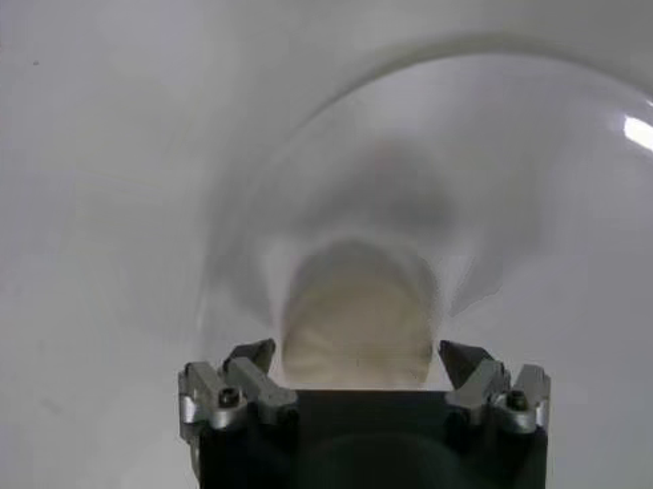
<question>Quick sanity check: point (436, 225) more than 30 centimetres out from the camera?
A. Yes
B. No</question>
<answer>B.</answer>
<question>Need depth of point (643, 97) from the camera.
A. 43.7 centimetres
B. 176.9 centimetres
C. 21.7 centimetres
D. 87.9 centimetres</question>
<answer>C.</answer>
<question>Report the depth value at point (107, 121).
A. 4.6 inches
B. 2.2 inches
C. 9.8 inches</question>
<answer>C.</answer>
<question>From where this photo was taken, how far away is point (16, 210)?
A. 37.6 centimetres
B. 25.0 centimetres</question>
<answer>B.</answer>
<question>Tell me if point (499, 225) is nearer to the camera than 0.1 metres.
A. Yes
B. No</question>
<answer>B.</answer>
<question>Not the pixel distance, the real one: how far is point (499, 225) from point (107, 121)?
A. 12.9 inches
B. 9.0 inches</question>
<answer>B.</answer>
